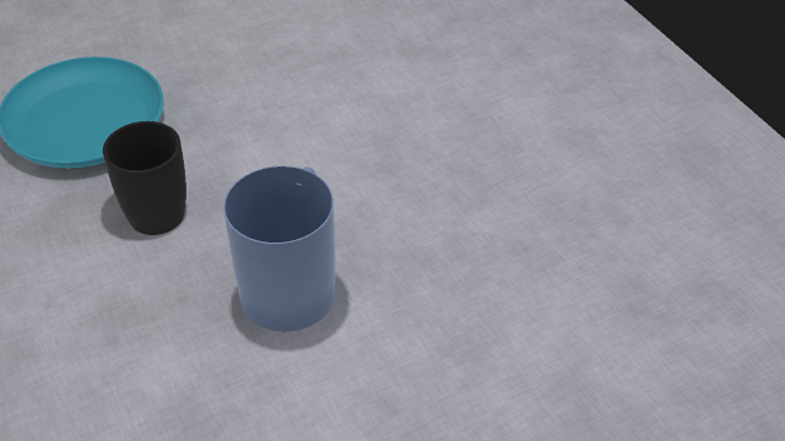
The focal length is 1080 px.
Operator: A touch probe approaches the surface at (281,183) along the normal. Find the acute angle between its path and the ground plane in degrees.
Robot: 0
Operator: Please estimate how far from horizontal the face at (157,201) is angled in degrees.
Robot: 87
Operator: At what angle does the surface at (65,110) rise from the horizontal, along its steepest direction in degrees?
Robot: 0
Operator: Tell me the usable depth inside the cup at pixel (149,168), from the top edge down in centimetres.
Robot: 7.6
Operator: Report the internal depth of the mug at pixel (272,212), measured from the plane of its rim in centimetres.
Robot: 10.0
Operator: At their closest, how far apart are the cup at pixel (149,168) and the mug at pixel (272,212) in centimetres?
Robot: 7.5
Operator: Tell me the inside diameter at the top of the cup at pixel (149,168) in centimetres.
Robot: 5.5
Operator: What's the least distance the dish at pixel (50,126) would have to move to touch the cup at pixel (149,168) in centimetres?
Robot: 3.7
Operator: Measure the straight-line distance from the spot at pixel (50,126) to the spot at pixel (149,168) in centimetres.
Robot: 13.4
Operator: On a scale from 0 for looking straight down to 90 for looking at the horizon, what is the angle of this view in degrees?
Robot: 44
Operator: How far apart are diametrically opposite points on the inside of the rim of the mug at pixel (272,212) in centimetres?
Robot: 7.7
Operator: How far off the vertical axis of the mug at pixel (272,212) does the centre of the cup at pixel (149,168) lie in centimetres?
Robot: 14.5
